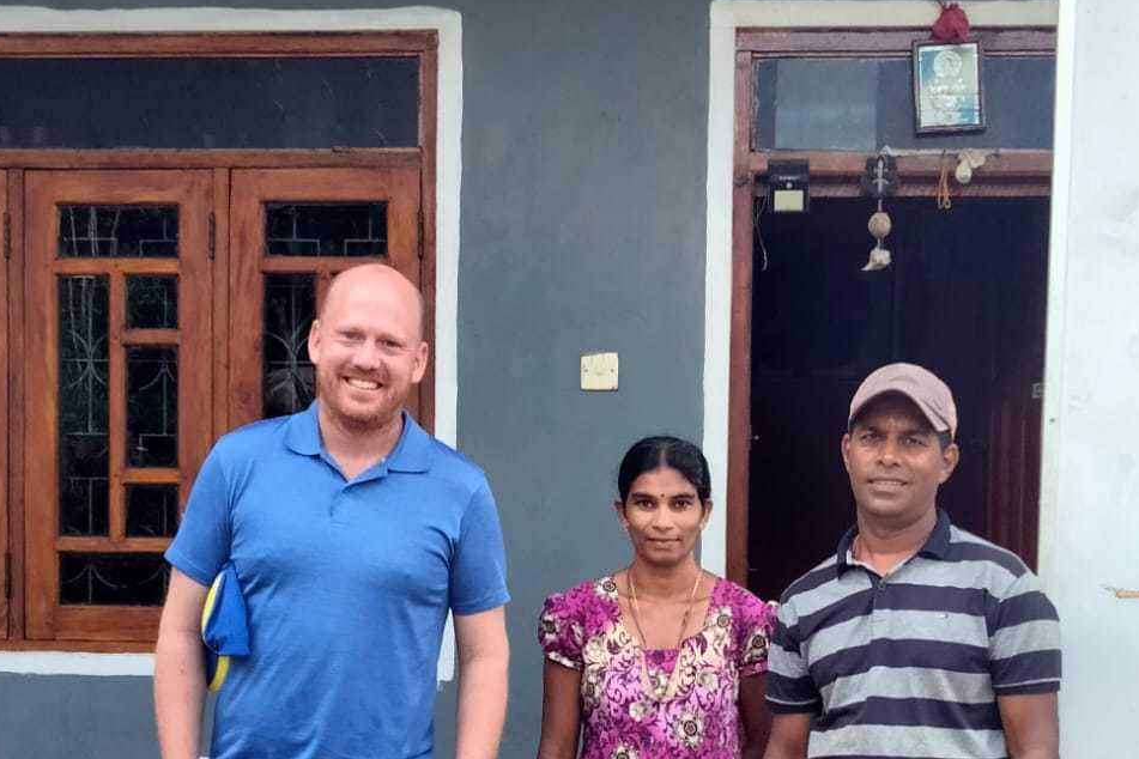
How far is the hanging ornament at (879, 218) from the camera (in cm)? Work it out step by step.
Edges: (881, 150), (877, 273)
Real span ~ 32.6 cm
Span in pixels = sqrt((881 - 877)**2 + (273 - 150)**2) = 123 px
Focal length ~ 1590 px
Distance = focal length * real span / span in pixels = 1590 * 32.6 / 123 = 421.4 cm
